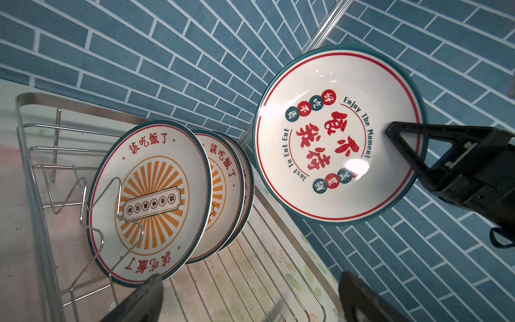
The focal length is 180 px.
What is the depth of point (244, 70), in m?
0.610
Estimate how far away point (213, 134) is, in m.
0.271
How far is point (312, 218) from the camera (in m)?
0.227
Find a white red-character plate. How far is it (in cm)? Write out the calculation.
Position in the image: (335, 171)
Endpoints: (255, 120), (392, 144)
Apparent span = √((392 - 255)² + (144 - 120)²) = 139 px
Real span ≈ 17.1 cm
Distance = focal length · real span / apparent span = 180 · 17.1 / 139 = 22.1 cm
